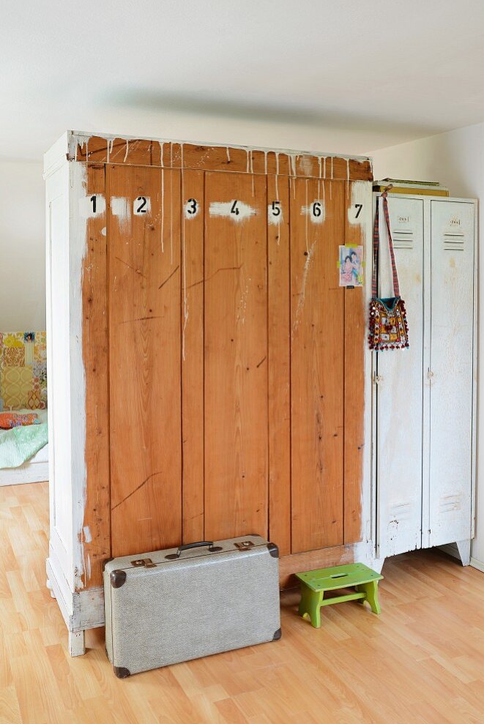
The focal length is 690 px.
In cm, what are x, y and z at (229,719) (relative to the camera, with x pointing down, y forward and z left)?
(130, 252, 5)

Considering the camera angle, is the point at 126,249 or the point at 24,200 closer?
the point at 126,249

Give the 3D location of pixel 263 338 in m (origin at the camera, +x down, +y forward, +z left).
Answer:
(-0.11, 3.26, -0.10)

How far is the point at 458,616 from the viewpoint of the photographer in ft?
10.9

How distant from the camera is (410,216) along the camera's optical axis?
355cm

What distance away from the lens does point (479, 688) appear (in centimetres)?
270

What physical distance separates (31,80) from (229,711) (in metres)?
2.70

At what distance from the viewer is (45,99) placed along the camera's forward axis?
3302mm

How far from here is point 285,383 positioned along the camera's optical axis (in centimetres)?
333

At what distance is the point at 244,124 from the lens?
12.2 ft

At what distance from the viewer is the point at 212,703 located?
2609mm

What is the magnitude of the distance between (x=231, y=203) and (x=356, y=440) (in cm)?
134

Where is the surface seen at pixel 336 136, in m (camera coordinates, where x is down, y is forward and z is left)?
(-1.35, 4.10, -0.56)

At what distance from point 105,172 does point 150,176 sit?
195 mm

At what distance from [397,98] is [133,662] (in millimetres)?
2746

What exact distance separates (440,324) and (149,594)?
205cm

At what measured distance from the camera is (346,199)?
3379 mm

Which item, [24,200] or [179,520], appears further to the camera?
[24,200]

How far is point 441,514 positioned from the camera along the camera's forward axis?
12.4 ft

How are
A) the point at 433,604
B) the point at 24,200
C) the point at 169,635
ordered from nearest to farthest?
the point at 169,635
the point at 433,604
the point at 24,200

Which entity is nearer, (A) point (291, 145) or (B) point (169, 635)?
(B) point (169, 635)

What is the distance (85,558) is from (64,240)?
1.37 m

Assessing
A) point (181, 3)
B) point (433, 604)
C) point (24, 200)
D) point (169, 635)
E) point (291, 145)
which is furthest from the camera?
point (24, 200)
